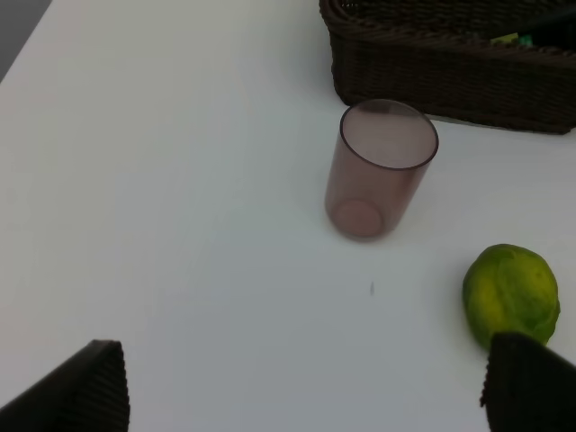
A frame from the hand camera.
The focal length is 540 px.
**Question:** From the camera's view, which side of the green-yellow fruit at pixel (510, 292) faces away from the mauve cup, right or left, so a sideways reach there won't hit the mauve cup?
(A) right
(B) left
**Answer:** (A)

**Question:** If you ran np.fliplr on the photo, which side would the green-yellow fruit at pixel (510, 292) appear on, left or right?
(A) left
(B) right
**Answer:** (A)

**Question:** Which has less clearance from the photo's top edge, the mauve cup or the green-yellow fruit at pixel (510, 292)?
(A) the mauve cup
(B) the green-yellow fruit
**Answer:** (A)

